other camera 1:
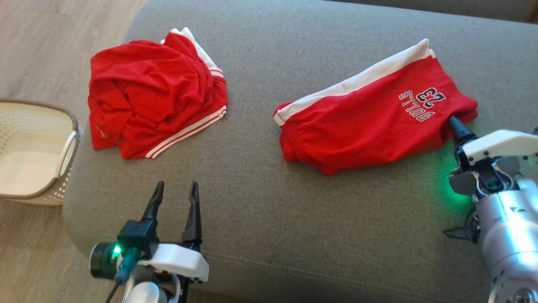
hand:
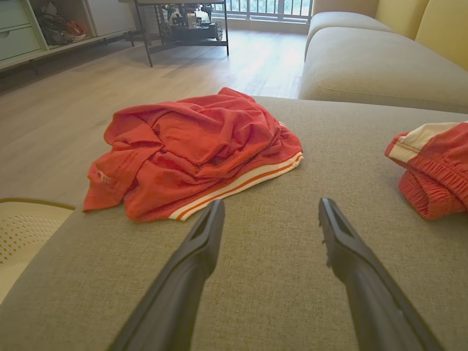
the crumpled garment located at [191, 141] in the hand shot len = 23 cm.
